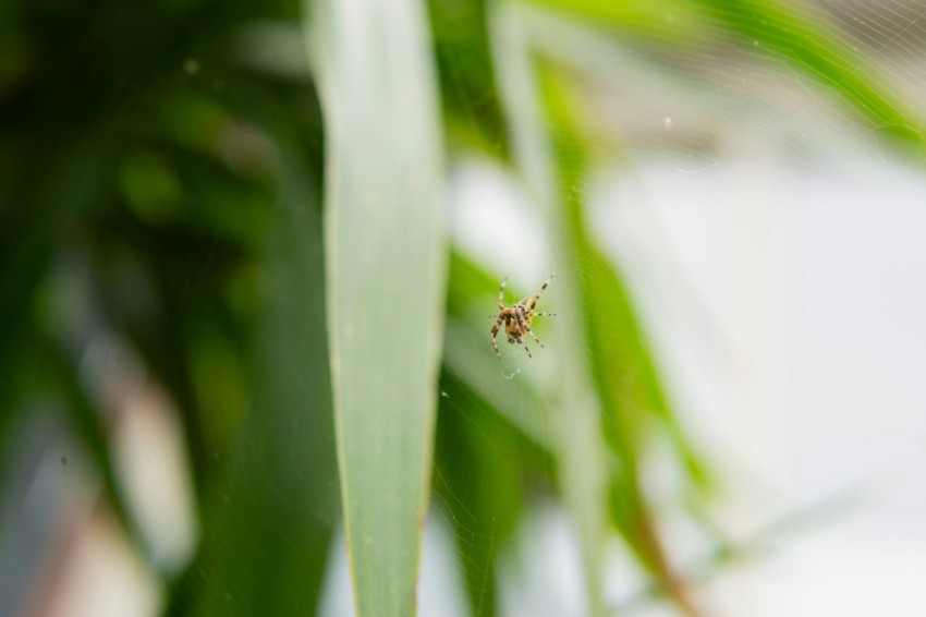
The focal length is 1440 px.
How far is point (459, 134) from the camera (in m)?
0.295
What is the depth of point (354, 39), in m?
0.230
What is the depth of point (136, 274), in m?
0.319
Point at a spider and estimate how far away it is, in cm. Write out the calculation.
Position in the image: (518, 318)
Edge pixels: (498, 358), (550, 275)
Apparent size = sqrt((550 - 498)^2 + (358 - 275)^2) = 98 px
True size ≈ 1.9 cm
Depth = focal length * true size / apparent size = 1440 * 1.9 / 98 = 27.9 cm
